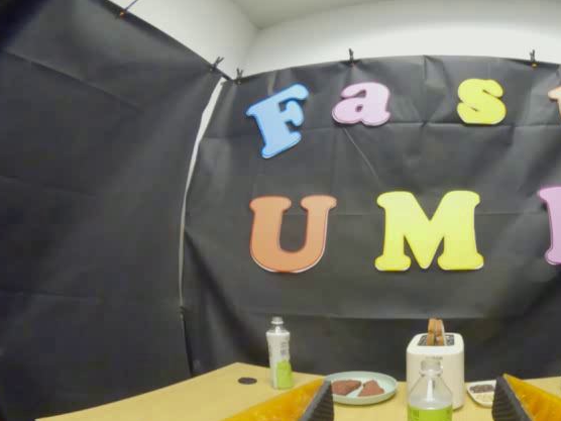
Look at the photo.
Based on this photo, what's the distance between the spot at pixel (x=197, y=93) and the spot at pixel (x=480, y=239), in millimeters?
1245
what depth is the spot at pixel (x=480, y=239) at
[millimeters]
810
The spot at pixel (x=197, y=93) or the spot at pixel (x=400, y=240): which one is nearer the camera?
spot at pixel (x=400, y=240)
